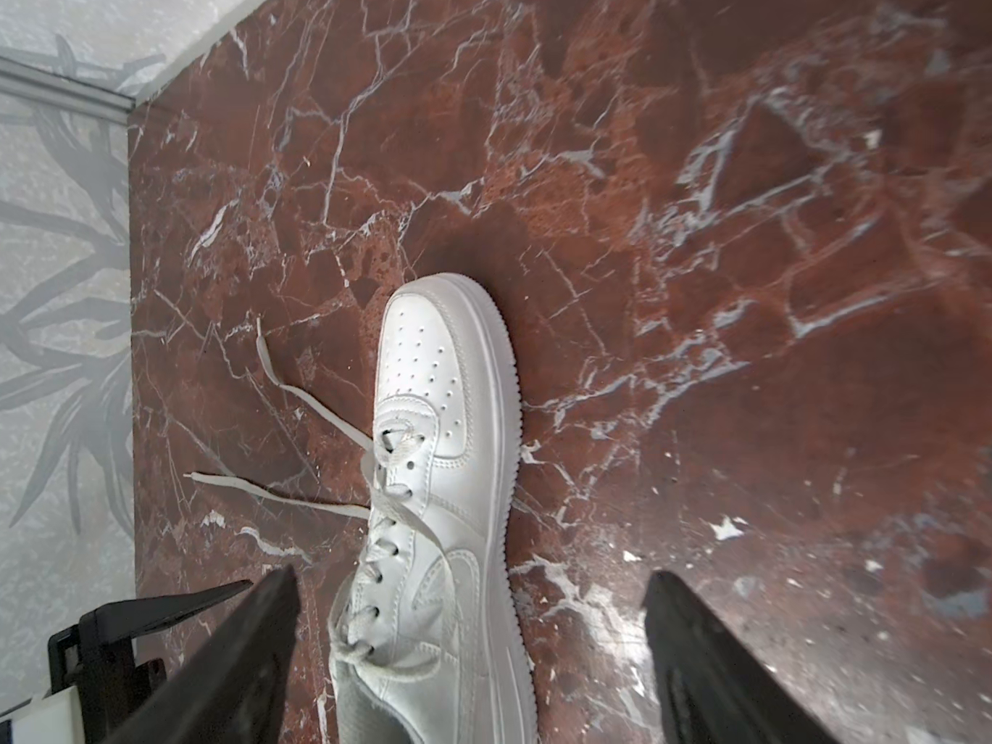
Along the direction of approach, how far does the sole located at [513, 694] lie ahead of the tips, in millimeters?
The remaining forward travel before the fingers are even with the sole located at [513, 694] is 90 mm.
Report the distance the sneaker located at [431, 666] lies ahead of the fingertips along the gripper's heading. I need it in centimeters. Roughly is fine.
The fingertips would draw level with the sneaker located at [431, 666] after a forward move of 7 cm.
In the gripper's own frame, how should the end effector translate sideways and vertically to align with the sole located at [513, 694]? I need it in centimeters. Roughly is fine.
The in-plane displacement from the gripper axis to the sole located at [513, 694] amounts to 3 cm to the right and 21 cm down.
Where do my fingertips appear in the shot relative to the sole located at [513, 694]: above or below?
In the shot, the fingertips are above the sole located at [513, 694].
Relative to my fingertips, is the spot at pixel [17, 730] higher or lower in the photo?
In the photo, the spot at pixel [17, 730] appears lower than the fingertips.
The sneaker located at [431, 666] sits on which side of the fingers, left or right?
Measured against the claw, the sneaker located at [431, 666] lies left.
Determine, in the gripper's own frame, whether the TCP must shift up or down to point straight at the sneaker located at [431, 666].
For pointing at the sneaker located at [431, 666], the required vertical shift in the end effector's frame is down.
